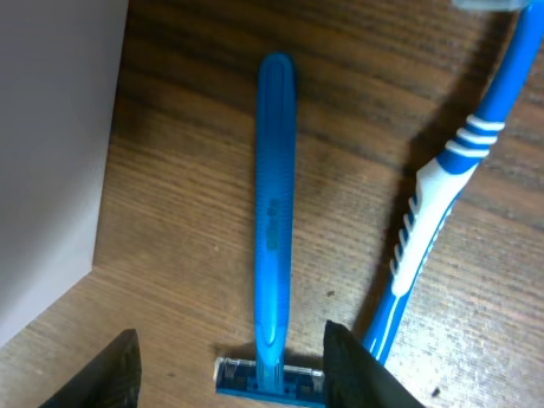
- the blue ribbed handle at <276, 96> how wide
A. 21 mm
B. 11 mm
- B. 11 mm
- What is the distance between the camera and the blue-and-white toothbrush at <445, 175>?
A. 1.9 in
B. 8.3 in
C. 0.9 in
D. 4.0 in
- D. 4.0 in
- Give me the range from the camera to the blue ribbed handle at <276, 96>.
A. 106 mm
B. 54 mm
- A. 106 mm
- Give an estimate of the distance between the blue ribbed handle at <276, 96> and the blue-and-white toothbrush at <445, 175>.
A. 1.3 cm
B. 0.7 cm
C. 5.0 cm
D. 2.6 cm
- C. 5.0 cm
